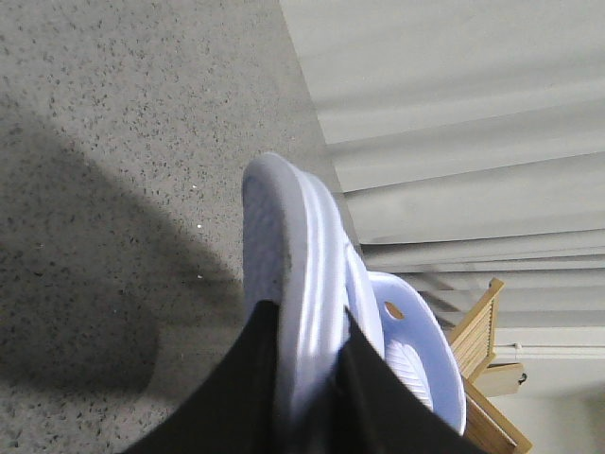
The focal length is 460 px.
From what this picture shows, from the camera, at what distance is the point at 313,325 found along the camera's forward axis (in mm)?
88

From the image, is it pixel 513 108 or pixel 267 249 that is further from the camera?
pixel 513 108

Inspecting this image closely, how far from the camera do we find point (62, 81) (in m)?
0.213

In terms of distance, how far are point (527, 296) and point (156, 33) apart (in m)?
1.100

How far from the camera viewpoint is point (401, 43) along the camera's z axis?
0.583 m

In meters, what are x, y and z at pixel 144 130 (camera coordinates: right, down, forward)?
(-0.092, -0.044, 0.270)

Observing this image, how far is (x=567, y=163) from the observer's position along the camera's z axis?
738 millimetres

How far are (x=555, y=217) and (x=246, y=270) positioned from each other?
0.848 metres

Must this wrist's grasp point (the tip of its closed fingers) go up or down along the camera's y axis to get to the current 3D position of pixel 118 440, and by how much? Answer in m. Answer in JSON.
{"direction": "down", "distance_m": 0.080}

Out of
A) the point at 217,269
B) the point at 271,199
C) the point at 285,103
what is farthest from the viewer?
the point at 285,103

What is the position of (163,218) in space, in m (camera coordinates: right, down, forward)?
(-0.084, 0.006, 0.281)

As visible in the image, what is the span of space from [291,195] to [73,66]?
6.59 inches

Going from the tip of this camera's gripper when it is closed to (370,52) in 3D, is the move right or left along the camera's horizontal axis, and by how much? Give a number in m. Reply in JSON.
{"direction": "right", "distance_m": 0.086}

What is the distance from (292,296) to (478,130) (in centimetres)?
67.4

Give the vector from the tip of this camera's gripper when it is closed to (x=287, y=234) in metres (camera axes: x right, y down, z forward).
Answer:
(-0.003, -0.027, -0.017)

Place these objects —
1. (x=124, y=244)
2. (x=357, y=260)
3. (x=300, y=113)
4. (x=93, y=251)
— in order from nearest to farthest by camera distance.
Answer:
(x=357, y=260)
(x=93, y=251)
(x=124, y=244)
(x=300, y=113)

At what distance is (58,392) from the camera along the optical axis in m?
0.197

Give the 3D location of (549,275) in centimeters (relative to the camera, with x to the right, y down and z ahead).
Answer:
(54.3, 14.9, 103.5)

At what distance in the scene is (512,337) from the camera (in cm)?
133.5

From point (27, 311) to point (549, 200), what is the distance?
2.697 ft

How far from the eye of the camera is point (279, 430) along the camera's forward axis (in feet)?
0.273

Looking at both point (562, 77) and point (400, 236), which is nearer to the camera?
point (562, 77)

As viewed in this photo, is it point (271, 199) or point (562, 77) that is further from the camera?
point (562, 77)

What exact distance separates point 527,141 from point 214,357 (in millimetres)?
575

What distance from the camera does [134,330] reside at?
0.247 meters

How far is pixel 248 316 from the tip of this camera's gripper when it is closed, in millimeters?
27

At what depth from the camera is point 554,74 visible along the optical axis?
0.598 m
